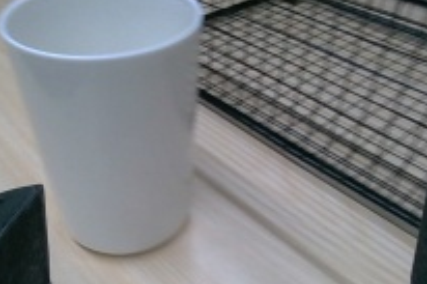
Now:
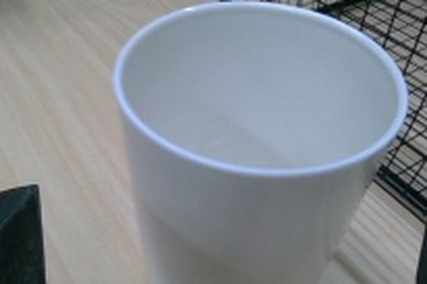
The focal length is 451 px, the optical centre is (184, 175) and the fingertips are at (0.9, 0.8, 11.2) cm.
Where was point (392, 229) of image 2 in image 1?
[259, 163]
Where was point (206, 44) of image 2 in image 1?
[78, 12]
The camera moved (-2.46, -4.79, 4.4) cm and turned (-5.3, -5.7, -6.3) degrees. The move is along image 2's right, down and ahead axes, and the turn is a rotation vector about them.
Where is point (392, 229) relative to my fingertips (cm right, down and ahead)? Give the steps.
In image 1: (259, 163)
Lens distortion: small
Without the rotation = (259, 163) rotated by (5.3, 5.7, 6.3) degrees = (310, 131)
Shift in y = 131 - 229 = -98 px
Pixels from centre = 131 - 175 = -44 px
Depth = (focal length × move down - pixels from centre × move ahead) / shift = (451 × (-4.79) - (-44) × 4.4) / (-98) = (-2160.29 - (-193.6)) / (-98) = -1966.69 / (-98) = 20.1 cm
Right of the camera = (x - centre x) × depth / focal length = (392 - 184) × 20.1 / 451 = 9.3 cm
Down from the camera = (y - centre y) × depth / focal length = (229 - 175) × 20.1 / 451 = 2.4 cm
Offset = (right, down, depth) - fingertips = (9.3, 2.4, 20.1) - (0.9, 0.8, 11.2) = (8.4, 1.6, 8.9) cm
Is that point where the fingertips would close? no
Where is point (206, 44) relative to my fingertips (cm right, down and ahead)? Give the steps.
In image 1: (78, 12)
Lens distortion: small
Without the rotation = (78, 12) rotated by (5.3, 5.7, 6.3) degrees = (142, -42)
Shift in y = -42 - 44 = -86 px
Pixels from centre = -42 - 175 = -217 px
Depth = (focal length × move down - pixels from centre × move ahead) / shift = (451 × (-4.79) - (-217) × 4.4) / (-86) = (-2160.29 - (-954.8)) / (-86) = -1205.49 / (-86) = 14.0 cm
Right of the camera = (x - centre x) × depth / focal length = (206 - 184) × 14.0 / 451 = 0.7 cm
Down from the camera = (y - centre y) × depth / focal length = (44 - 175) × 14.0 / 451 = -4.1 cm
Offset = (right, down, depth) - fingertips = (0.7, -4.1, 14.0) - (0.9, 0.8, 11.2) = (-0.2, -4.9, 2.8) cm
Is that point where the fingertips would close? no
